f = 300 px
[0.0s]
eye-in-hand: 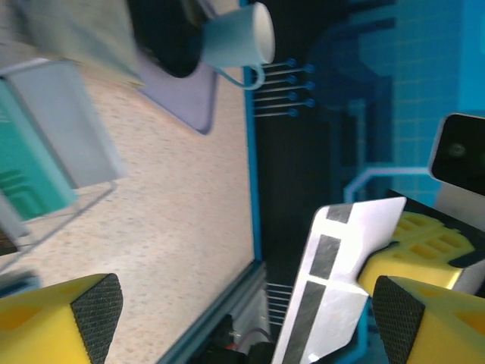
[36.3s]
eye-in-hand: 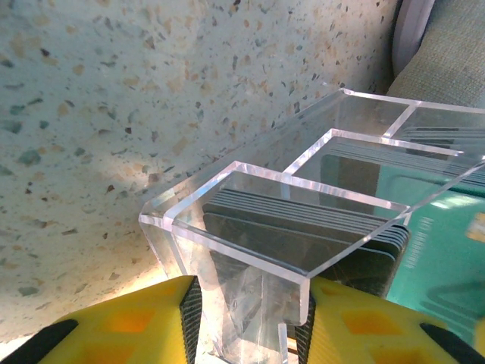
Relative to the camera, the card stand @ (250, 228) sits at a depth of 8 centimeters.
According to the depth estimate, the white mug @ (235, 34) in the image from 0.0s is 43 centimeters from the camera.
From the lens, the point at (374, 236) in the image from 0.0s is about 12 centimeters away.
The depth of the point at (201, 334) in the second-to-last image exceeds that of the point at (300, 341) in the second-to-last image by 35 centimeters.
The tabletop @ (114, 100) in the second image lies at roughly 7 centimeters from the camera.
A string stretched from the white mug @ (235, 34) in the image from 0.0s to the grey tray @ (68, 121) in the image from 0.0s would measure 31 centimeters.
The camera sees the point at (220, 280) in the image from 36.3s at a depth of 8 centimeters.
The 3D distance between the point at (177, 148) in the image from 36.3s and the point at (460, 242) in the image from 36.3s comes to 9 centimeters.
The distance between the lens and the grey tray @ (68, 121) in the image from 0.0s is 20 centimeters.
